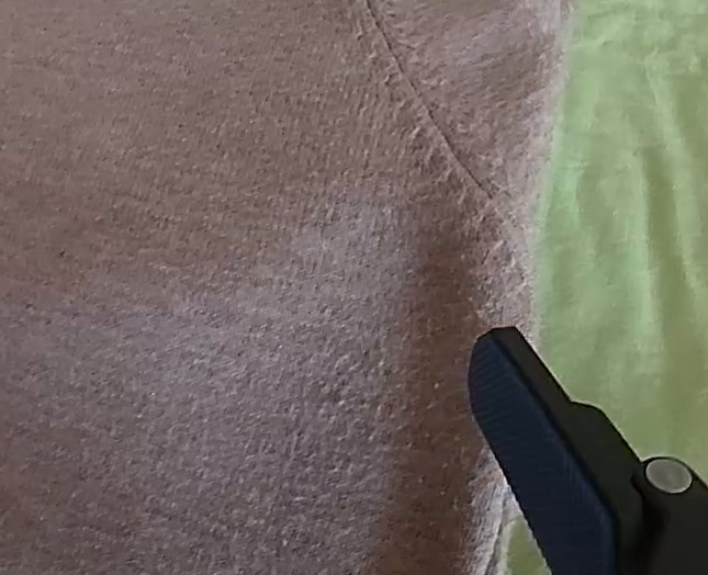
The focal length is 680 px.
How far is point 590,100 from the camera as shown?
24.3cm

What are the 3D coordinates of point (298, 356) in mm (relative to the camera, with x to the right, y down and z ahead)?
(-13, 17, 166)

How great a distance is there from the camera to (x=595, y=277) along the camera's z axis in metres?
0.212

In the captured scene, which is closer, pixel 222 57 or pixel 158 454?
pixel 158 454

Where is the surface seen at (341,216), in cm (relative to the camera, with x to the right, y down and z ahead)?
(-0.3, -1.8, 17.2)

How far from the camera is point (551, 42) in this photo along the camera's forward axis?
191 mm

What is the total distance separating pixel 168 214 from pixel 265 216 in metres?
0.026

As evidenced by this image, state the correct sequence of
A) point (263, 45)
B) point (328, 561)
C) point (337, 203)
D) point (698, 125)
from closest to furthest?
point (328, 561)
point (337, 203)
point (263, 45)
point (698, 125)

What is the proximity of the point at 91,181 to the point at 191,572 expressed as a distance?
0.357 feet

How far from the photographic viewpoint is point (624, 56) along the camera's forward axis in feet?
0.824

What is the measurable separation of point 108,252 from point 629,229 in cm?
16.5

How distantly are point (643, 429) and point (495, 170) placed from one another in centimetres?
8.9

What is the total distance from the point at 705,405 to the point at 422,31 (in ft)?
0.465

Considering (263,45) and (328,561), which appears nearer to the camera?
(328,561)

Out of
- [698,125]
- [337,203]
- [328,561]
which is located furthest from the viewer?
[698,125]

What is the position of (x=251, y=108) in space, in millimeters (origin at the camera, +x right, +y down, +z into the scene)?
(-28, -50, 185)

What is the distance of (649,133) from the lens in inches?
9.19

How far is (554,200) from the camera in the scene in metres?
0.225

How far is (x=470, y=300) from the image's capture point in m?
0.159

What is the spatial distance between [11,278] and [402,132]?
4.53 inches

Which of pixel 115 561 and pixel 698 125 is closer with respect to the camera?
pixel 115 561

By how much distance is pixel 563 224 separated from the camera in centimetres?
22.1

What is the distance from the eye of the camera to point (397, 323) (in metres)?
0.167
